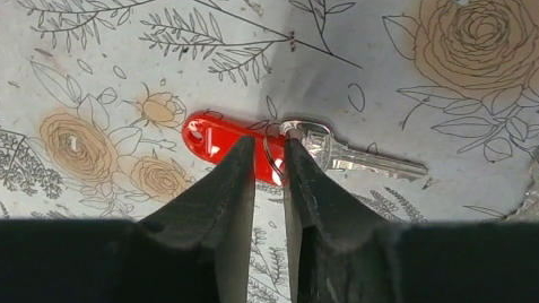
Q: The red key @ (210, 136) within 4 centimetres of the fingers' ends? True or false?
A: true
